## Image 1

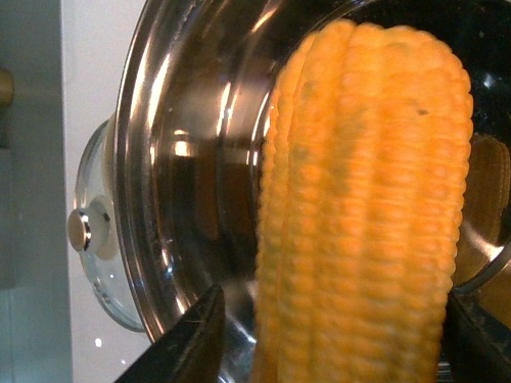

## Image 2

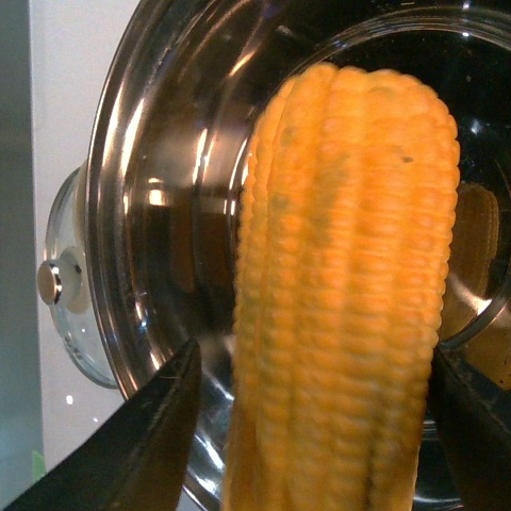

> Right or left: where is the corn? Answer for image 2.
Right
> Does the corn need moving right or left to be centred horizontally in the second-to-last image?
Left
